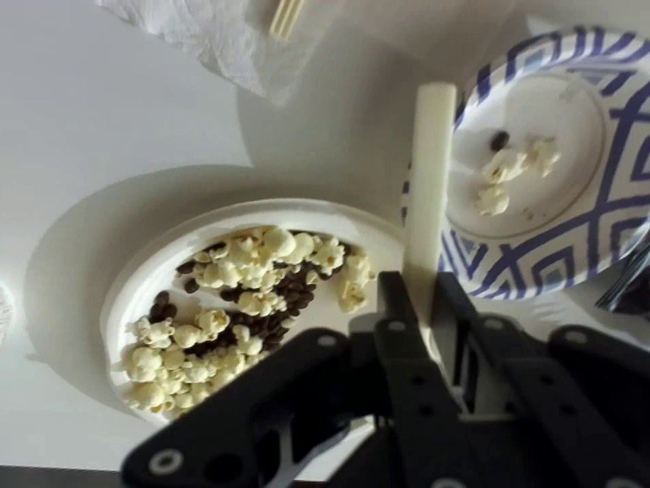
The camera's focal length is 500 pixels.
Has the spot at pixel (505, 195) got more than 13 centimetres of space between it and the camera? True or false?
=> true
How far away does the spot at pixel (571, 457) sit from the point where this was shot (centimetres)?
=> Depth: 7.5 centimetres.
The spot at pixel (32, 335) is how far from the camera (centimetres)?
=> It's about 31.4 centimetres away.
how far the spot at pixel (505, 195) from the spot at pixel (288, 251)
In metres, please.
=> Around 0.128 metres, point to point.
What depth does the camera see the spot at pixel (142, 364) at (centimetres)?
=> Estimated at 30.4 centimetres.
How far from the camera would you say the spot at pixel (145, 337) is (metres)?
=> Somewhere near 0.300 metres.
